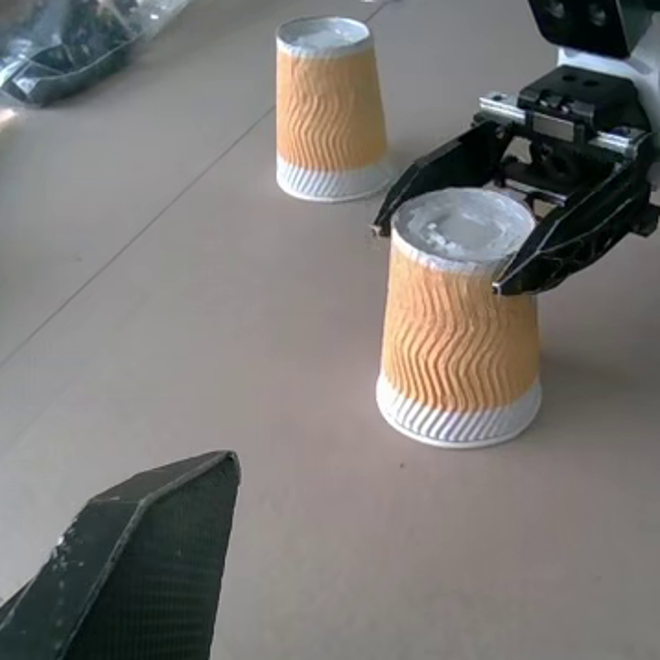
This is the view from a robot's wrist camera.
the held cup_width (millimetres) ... 59
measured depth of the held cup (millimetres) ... 265
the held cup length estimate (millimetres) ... 101
